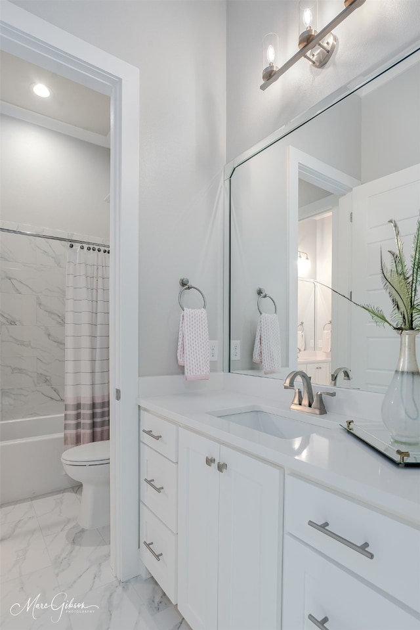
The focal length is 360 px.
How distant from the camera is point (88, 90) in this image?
2.54 m

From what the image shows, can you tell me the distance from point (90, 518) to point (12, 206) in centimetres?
230

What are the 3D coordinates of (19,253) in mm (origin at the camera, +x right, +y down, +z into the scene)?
(-1491, -477, 2777)

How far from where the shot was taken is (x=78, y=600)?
4.70 ft

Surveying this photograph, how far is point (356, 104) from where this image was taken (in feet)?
4.27

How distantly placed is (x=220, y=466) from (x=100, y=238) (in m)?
2.55

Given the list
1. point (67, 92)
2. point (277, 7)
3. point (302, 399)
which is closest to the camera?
point (302, 399)

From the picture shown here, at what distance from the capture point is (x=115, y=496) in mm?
1587

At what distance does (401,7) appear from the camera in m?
1.15

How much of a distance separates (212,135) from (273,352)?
123 cm

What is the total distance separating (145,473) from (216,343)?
732 mm

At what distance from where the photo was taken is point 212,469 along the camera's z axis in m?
1.10

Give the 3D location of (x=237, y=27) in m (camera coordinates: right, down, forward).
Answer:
(0.15, -1.55, 1.92)

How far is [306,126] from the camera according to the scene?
1509 mm

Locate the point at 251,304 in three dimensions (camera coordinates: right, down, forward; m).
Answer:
(0.21, -0.05, 1.82)

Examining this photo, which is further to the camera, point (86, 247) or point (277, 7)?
point (86, 247)

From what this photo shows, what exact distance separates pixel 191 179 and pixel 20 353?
1930 mm

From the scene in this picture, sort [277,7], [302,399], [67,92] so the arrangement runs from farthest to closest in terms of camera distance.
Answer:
[67,92] > [277,7] > [302,399]

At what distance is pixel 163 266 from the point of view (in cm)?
174

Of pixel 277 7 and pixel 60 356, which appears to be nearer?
pixel 277 7

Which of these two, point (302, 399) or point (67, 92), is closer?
point (302, 399)

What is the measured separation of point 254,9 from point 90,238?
1.97 m

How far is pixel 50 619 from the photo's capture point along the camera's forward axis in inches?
52.7
